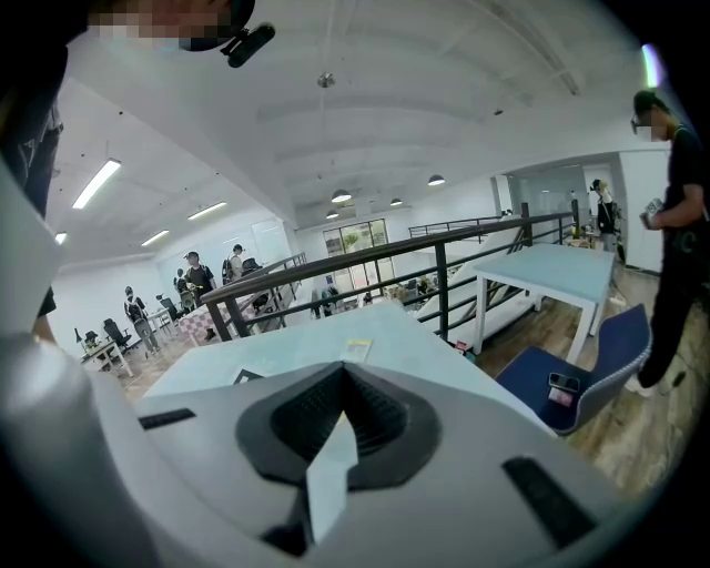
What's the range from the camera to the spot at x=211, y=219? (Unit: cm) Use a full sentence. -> The z-distance from the camera to the spot at x=211, y=219 is 395.5 centimeters.
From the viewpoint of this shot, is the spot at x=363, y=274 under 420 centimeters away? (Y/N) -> N
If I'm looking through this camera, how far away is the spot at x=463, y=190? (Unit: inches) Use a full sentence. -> The estimated depth of the spot at x=463, y=190 from the camera is 173.5 inches.
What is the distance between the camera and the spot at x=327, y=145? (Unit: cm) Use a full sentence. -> The depth of the spot at x=327, y=145 is 332.0 centimeters.
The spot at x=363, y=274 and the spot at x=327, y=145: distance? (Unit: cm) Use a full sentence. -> The segment joining the spot at x=363, y=274 and the spot at x=327, y=145 has a length of 529.6 centimeters.
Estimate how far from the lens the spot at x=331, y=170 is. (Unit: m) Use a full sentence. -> Measured from the camera, the spot at x=331, y=170 is 4.506 meters away.
